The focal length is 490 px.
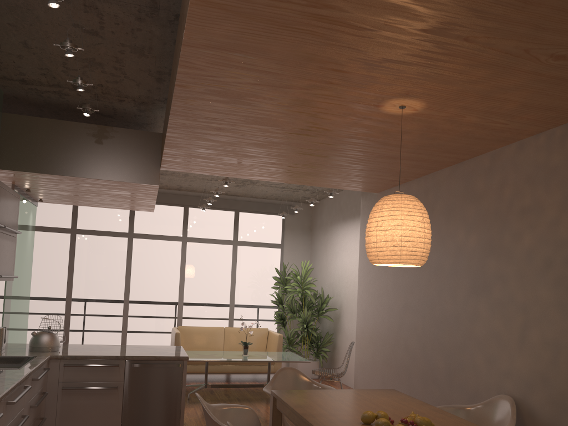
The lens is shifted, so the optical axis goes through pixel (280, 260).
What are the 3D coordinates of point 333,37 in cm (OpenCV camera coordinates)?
(25, -107, 235)

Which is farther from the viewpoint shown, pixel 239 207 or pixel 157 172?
pixel 239 207

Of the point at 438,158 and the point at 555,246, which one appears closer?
the point at 555,246

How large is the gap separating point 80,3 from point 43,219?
6.58 m

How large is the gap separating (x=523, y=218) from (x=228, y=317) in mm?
6992

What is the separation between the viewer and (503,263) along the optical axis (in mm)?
3829

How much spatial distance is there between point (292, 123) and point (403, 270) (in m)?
2.36

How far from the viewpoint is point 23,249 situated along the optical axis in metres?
6.25

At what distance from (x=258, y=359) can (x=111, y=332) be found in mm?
3709

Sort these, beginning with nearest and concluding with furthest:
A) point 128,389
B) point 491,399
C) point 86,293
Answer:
point 491,399 < point 128,389 < point 86,293

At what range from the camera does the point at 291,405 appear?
10.6 ft

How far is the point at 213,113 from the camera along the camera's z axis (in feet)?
11.4

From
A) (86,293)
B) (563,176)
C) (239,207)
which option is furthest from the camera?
(239,207)

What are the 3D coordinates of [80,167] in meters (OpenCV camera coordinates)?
(-2.07, -0.96, 5.07)

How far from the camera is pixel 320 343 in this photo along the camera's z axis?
8.58 meters

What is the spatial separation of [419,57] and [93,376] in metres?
3.66

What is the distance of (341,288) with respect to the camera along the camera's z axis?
8660mm

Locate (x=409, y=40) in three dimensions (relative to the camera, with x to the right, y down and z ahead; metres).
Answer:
(0.62, -1.05, 2.34)

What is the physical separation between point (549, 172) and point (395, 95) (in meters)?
1.33

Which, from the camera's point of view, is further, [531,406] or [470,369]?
[470,369]

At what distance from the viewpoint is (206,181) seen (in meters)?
8.70

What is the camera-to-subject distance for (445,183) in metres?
4.63

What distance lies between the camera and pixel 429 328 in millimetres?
4742
